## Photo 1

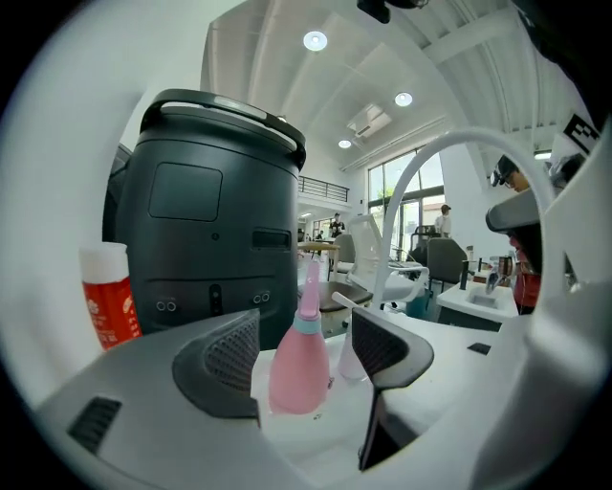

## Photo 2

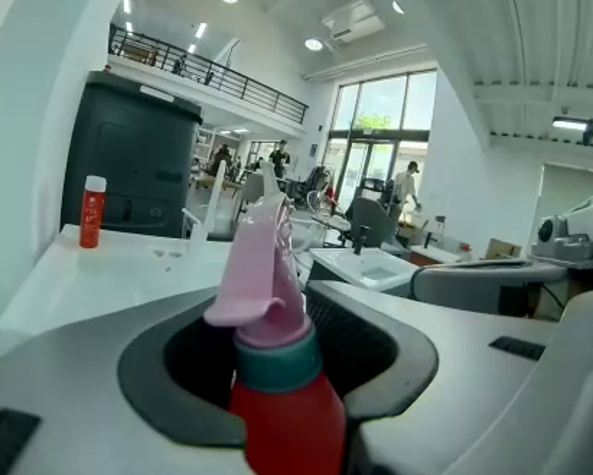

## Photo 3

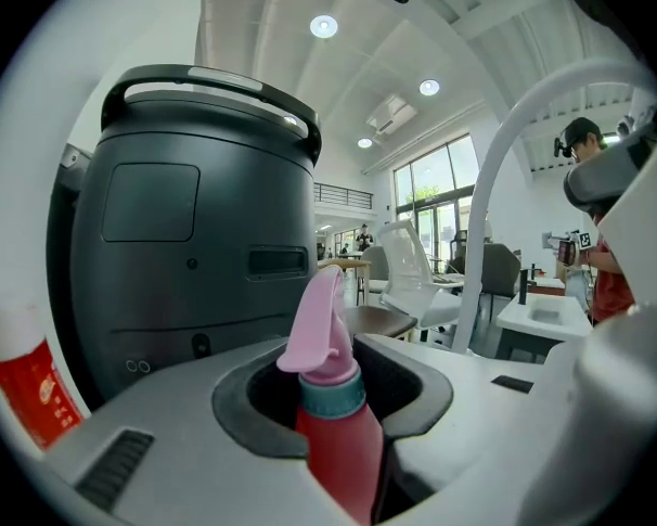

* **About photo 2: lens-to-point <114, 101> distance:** 1.6 ft
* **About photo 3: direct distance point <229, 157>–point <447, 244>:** 18.5 ft
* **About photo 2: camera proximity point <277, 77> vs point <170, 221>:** Point <170, 221>
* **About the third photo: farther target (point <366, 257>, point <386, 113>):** Point <386, 113>
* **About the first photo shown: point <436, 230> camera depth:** 9.5 ft
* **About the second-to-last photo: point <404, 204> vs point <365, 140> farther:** Point <365, 140>
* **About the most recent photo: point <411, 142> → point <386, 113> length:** 4.1 ft
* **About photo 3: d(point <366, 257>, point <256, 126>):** 3.9 ft
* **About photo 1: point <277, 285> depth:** 1.3 ft
